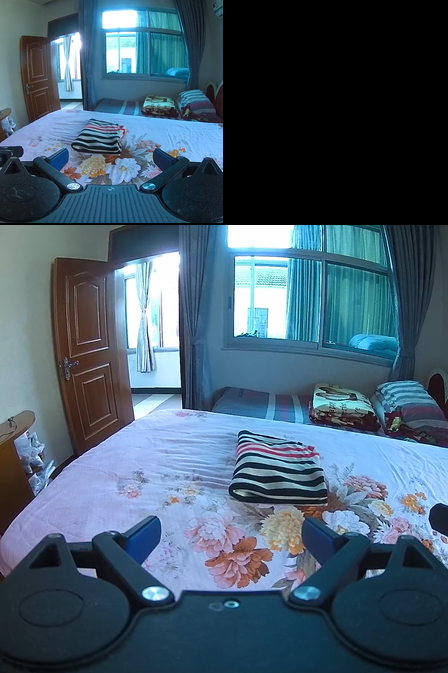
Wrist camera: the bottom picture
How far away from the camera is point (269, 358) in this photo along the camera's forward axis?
211.1 centimetres

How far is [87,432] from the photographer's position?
2074 mm

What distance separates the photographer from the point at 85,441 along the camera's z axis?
6.731ft

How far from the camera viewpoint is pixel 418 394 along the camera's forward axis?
1.502 meters

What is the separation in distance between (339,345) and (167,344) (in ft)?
8.720

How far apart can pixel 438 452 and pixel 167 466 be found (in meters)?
0.983

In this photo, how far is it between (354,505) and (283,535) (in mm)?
197

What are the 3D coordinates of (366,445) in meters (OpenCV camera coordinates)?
(0.491, -0.018, 0.786)

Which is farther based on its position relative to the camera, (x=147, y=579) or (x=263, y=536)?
(x=263, y=536)

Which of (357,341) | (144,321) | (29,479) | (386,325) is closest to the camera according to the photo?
(29,479)

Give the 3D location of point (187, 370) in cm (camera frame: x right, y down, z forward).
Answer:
(-32.4, -68.3, 215.3)

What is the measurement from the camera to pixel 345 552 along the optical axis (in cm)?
8.0

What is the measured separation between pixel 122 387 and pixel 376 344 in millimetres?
2646

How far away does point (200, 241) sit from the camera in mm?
1581

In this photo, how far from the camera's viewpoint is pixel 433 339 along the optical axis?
1.596 metres

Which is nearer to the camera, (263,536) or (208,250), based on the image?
(263,536)

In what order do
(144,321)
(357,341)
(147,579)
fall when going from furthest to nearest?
(144,321) > (357,341) > (147,579)

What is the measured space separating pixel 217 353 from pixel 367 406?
1.332 metres

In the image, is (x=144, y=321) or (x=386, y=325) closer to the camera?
(x=386, y=325)

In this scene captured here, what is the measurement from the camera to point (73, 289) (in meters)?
1.547

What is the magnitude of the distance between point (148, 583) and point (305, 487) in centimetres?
46.7

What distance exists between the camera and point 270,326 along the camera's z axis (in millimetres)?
3015

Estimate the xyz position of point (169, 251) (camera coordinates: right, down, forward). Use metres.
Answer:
(-0.494, -1.762, 1.744)
